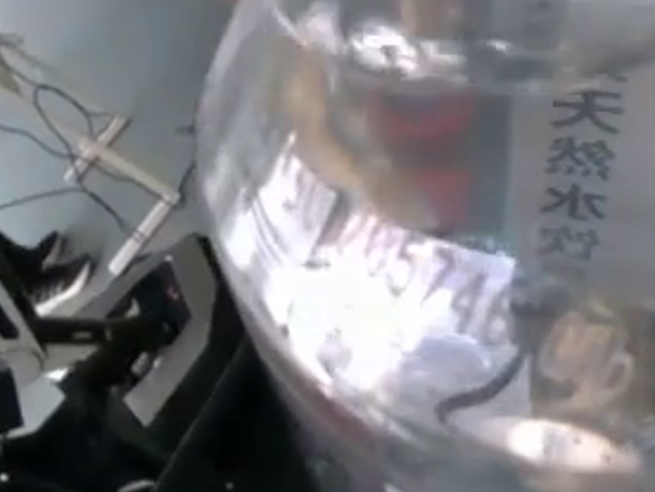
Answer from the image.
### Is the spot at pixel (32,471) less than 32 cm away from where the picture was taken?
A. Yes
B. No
B. No

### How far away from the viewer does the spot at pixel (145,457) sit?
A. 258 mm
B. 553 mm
B. 553 mm

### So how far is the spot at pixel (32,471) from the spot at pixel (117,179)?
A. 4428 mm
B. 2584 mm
B. 2584 mm

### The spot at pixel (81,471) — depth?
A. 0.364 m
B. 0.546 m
B. 0.546 m

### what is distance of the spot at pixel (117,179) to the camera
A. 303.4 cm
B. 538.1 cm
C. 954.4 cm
A. 303.4 cm

